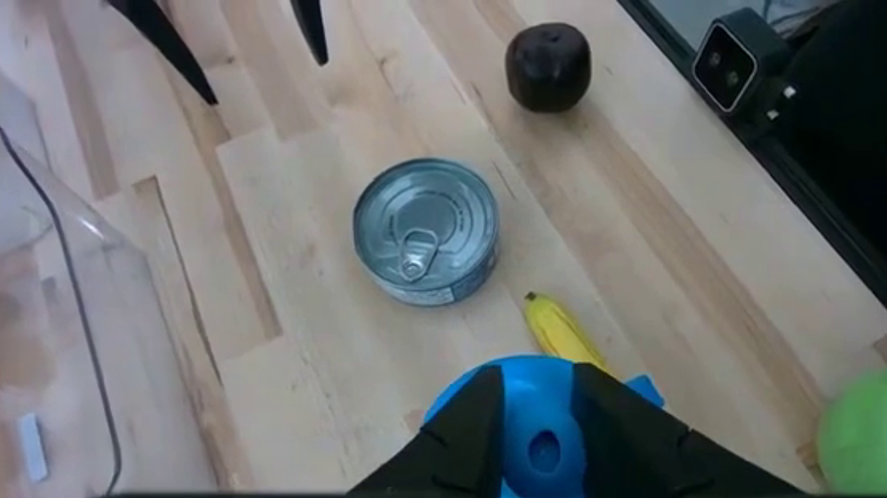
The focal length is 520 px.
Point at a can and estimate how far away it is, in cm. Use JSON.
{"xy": [426, 213], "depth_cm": 30.3}
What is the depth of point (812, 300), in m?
0.301
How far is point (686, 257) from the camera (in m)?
0.315
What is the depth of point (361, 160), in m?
0.354
